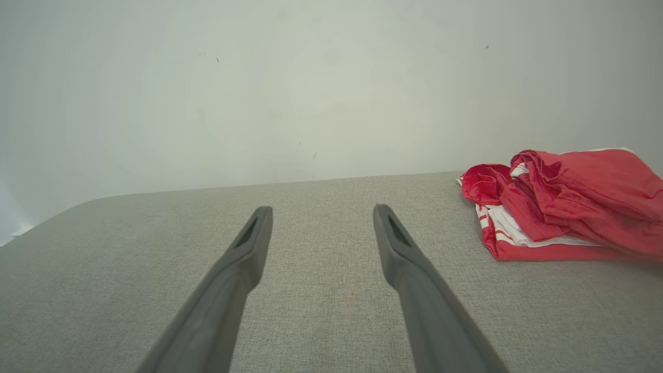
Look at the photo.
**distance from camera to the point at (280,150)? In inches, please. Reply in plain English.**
The point at (280,150) has a depth from the camera of 25.3 in.

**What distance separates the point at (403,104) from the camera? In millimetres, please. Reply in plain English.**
Measured from the camera, the point at (403,104) is 561 mm away.

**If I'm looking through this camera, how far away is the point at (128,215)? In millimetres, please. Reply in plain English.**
The point at (128,215) is at a depth of 443 mm.

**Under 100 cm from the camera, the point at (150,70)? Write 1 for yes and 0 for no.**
1

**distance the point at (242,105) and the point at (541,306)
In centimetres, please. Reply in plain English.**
Going straight from the point at (242,105) to the point at (541,306) covers 64.2 cm.

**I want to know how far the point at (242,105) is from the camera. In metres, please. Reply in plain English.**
Relative to the camera, the point at (242,105) sits at a depth of 0.605 m.

